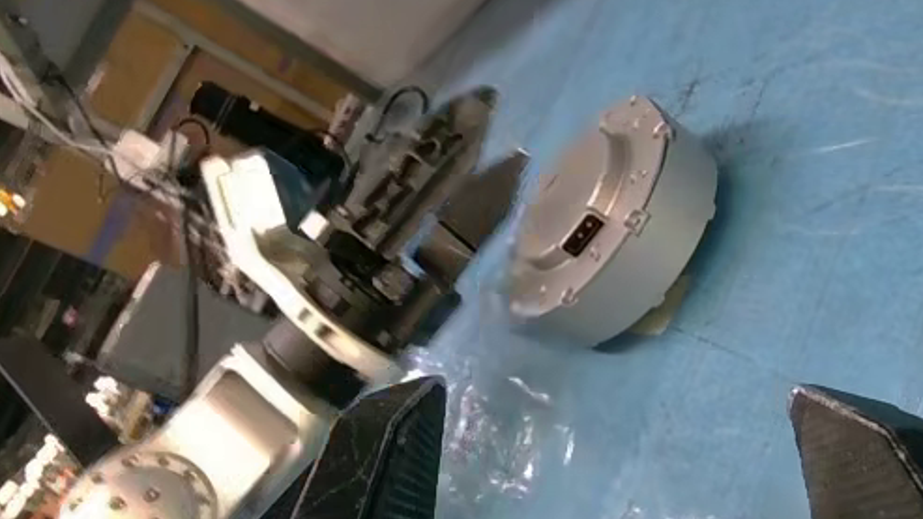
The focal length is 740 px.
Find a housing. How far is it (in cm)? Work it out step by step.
Pixel: (615, 222)
Endpoints: (548, 332), (671, 120)
Size in pixels = √((671 − 548)² + (332 − 120)²) = 245 px
Real size ≈ 9.0 cm
Distance = focal length × real size ÷ size in pixels = 740 × 9.0 ÷ 245 = 27.2 cm
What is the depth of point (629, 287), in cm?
26.0
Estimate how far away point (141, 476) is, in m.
0.255
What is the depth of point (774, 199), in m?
0.268
